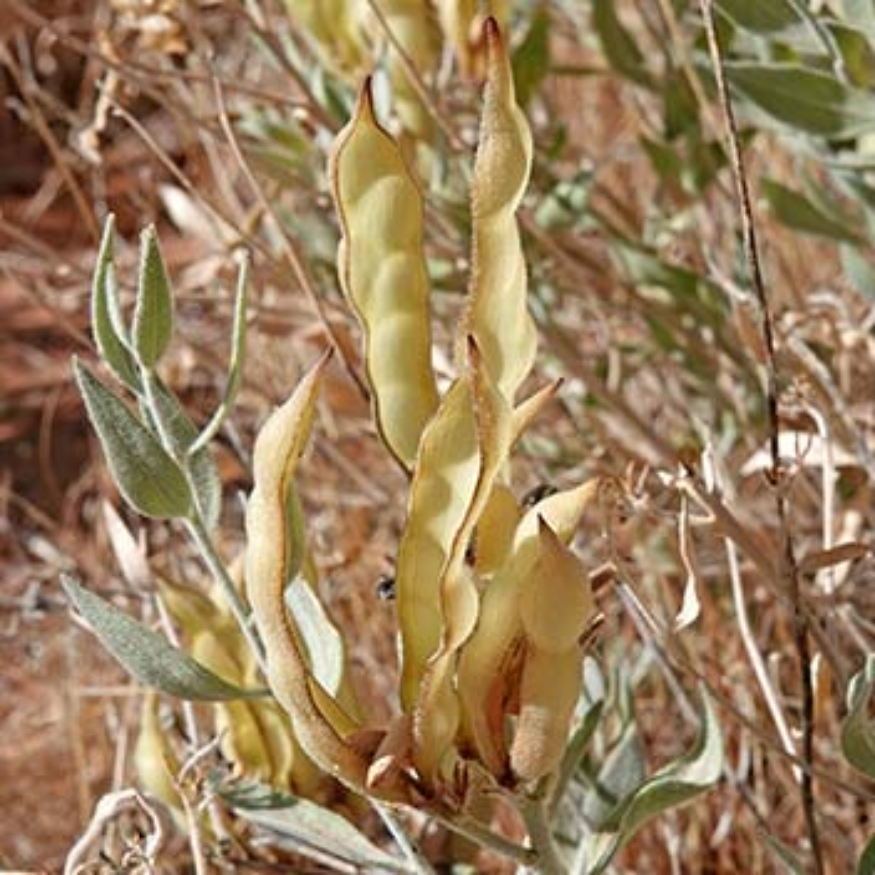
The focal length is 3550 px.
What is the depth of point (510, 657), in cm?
40.1
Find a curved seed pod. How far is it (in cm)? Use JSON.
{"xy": [456, 572], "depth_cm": 39.1}
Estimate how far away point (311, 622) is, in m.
0.448
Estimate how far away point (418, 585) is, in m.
0.402
